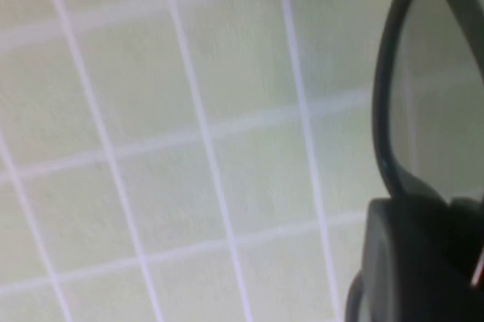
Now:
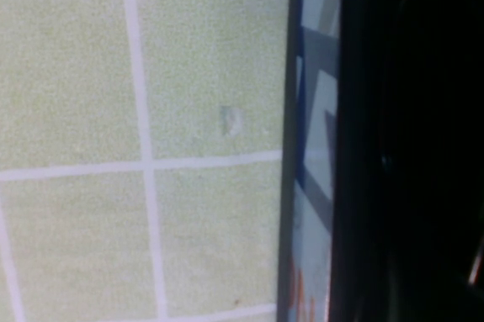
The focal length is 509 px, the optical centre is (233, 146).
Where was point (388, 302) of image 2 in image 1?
on the gripper
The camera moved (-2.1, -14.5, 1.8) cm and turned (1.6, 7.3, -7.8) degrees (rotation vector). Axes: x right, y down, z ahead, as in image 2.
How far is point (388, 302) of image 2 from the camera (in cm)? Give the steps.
Match in image 1: it moves with the camera, so can't triangulate
Depth by eye ≈ 7.9 cm
